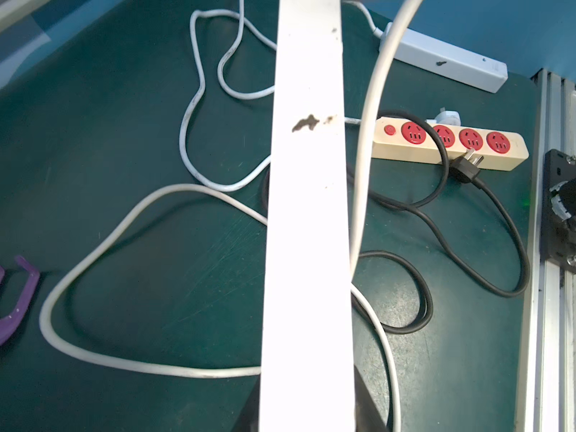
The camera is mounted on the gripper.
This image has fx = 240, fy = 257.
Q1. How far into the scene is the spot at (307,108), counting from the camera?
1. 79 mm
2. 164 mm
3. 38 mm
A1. 1.

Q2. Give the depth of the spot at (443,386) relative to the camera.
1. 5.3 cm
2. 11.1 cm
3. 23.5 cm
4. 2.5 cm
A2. 3.

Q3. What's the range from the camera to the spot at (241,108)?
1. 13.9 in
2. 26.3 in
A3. 1.

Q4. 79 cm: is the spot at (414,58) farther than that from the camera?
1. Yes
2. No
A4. 2.

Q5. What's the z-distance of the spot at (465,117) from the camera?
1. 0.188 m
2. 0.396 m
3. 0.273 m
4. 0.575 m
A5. 2.

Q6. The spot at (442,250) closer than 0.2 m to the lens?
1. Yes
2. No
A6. 2.

